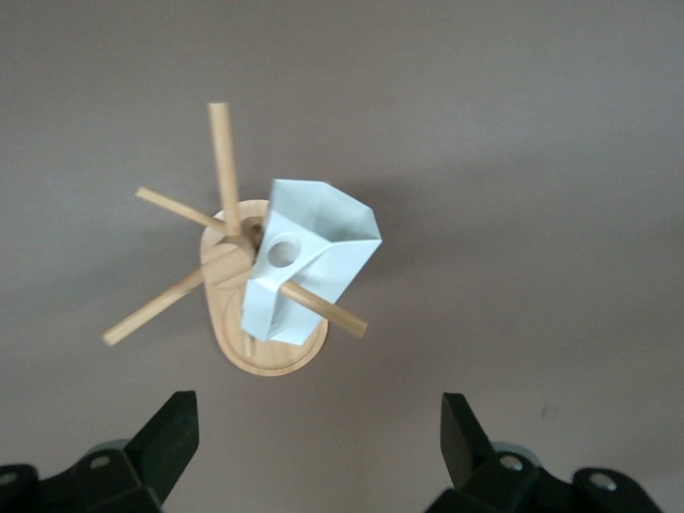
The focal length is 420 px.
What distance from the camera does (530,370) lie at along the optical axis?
596 millimetres

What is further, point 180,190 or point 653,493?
point 653,493

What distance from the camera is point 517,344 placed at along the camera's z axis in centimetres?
58.6

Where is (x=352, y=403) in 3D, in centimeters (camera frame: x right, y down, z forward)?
(0.9, 19.1, 55.6)

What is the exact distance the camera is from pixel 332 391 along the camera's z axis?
1.801 feet

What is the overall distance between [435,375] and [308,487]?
0.232 metres

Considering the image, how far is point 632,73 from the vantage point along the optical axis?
1.822ft

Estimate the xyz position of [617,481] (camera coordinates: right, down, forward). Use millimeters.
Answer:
(63, 51, 95)

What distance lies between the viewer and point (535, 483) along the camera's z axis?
0.099 metres

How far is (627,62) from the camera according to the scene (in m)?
0.552

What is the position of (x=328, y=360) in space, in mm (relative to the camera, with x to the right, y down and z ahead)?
(-22, 130, 541)

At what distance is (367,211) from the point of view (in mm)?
289

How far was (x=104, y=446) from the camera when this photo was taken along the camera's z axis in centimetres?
50.9

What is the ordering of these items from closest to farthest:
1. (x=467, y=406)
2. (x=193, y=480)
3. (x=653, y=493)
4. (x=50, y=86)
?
(x=467, y=406) < (x=50, y=86) < (x=193, y=480) < (x=653, y=493)

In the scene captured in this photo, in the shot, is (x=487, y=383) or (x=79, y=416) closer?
(x=79, y=416)

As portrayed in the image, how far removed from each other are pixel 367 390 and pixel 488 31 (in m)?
0.487

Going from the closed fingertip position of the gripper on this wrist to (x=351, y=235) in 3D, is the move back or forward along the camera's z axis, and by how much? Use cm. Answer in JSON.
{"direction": "forward", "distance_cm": 11.6}

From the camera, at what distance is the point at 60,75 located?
441mm

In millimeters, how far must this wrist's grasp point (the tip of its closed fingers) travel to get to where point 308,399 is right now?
401

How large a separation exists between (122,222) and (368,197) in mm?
291

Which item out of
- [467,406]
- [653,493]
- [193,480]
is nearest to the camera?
[467,406]

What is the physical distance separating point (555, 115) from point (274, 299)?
487 mm

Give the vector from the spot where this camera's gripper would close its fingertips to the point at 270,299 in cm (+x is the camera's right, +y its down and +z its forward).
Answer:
(-3.5, -3.9, 8.6)

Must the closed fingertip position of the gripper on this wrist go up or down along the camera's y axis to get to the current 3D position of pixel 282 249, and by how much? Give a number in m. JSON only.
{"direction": "up", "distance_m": 0.069}

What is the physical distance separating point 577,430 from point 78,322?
707mm
